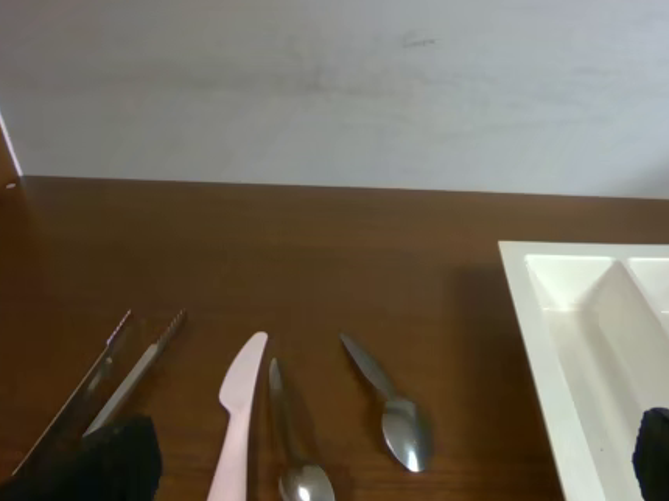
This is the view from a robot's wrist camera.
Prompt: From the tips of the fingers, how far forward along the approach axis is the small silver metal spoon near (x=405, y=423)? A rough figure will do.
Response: 15 centimeters or so.

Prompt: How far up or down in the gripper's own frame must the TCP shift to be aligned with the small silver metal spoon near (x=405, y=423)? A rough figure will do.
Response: It's 14 centimeters down.

